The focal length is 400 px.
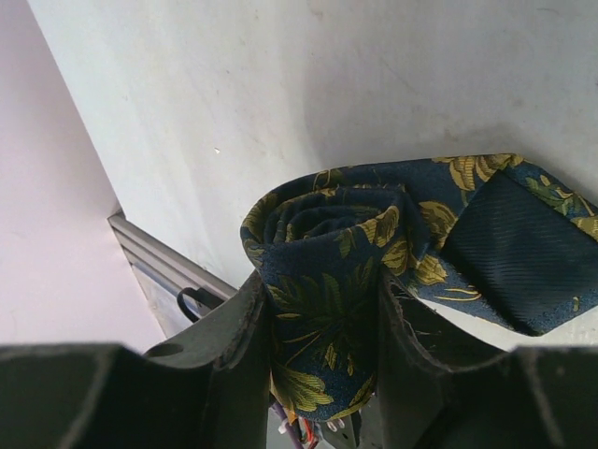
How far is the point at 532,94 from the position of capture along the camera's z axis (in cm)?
10.9

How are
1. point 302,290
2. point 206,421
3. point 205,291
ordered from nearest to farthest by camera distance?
point 206,421 → point 302,290 → point 205,291

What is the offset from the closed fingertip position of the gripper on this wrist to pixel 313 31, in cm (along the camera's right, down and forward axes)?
(-0.5, -9.3, 0.7)

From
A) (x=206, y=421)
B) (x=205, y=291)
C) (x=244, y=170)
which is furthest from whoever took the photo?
(x=205, y=291)

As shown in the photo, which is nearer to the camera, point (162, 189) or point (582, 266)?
point (582, 266)

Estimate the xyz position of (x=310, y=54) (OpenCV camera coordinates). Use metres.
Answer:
(0.005, -0.069, 0.163)

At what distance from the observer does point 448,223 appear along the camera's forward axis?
14.1 centimetres

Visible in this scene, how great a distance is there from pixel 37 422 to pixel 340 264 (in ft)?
0.273

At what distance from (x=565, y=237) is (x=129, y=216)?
44.7 centimetres

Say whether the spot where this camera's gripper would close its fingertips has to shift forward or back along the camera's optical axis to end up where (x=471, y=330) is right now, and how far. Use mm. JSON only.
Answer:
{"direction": "forward", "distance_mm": 21}

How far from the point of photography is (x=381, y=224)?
0.392 feet

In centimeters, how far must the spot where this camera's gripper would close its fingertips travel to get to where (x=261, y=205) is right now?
3.6

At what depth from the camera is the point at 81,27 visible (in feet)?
1.023

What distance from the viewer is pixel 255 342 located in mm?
79

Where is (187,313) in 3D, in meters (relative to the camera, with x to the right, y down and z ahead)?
(-0.111, 0.090, 0.416)

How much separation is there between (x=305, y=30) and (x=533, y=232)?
0.372 ft

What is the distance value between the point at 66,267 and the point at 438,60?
54.1 cm

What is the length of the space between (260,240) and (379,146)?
0.207ft

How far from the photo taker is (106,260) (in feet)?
1.859

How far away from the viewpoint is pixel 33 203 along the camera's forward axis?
0.482 metres

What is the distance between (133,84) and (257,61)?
0.150 meters

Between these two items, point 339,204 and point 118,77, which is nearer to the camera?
point 339,204

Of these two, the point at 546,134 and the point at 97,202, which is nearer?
the point at 546,134

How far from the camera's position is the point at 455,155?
0.447ft

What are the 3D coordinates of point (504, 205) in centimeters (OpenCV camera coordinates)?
(6.7, -0.6, 12.5)

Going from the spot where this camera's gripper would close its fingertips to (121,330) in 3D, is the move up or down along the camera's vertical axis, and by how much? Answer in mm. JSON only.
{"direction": "down", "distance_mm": 139}

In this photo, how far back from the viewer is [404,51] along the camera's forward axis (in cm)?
13.2
